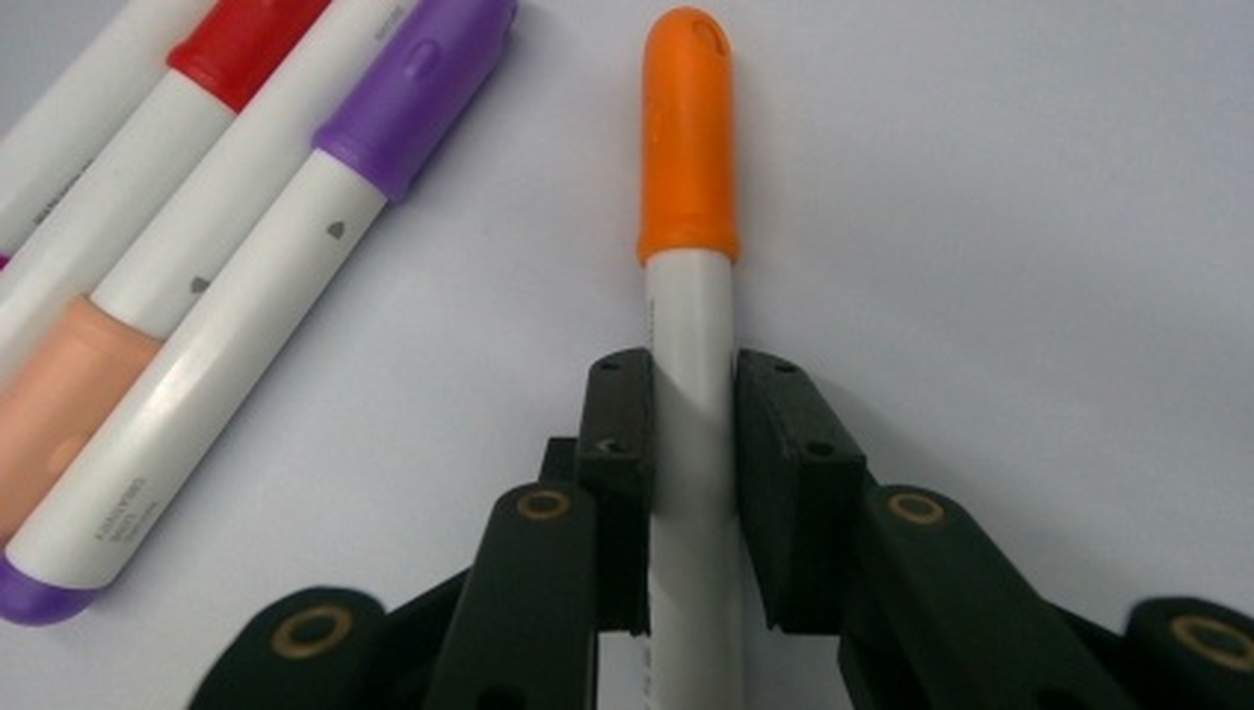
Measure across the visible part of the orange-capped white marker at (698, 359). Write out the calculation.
True size ≈ 1.1 cm
Edges: (655, 359), (732, 359)
Size in pixels = 732 − 655 = 77 px
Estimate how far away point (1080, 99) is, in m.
0.122
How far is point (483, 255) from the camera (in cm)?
12.0
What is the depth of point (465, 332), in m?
0.118
